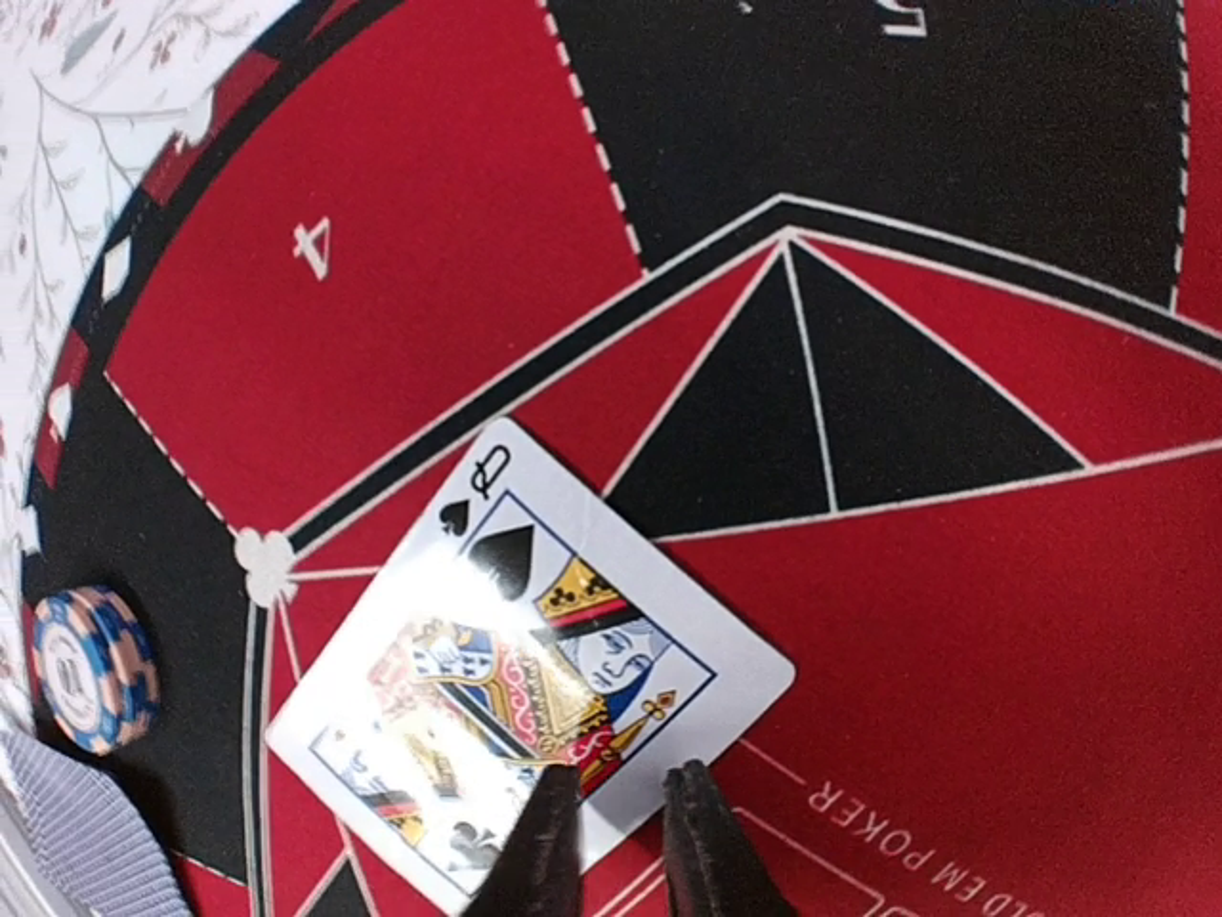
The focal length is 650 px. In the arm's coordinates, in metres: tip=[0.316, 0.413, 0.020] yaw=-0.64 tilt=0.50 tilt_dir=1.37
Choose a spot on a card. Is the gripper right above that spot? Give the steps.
Card: pixel (524, 639)
Going straight down, the gripper lands at: (628, 776)
Offset right in the picture ≈ -0.017 m
Offset up in the picture ≈ 0.024 m
Picture right, in the arm's axes = (cos(yaw), sin(yaw)) = (cos(-0.64), sin(-0.64)) = (0.802, -0.597)
Picture up, in the arm's axes = (-sin(yaw), cos(yaw)) = (0.597, 0.802)
Move = offset right × picture right + offset up × picture up = -0.017 × (0.802, -0.597) + 0.024 × (0.597, 0.802) = (0.001, 0.029) m
New position = tip + move = (0.316, 0.413) + (0.001, 0.029) = (0.317, 0.442) m
Distance to move = √(0.001² + 0.029²) = 0.029 m
Lined up (within 0.02 m)? 0.029 ≥ 0.02, so no
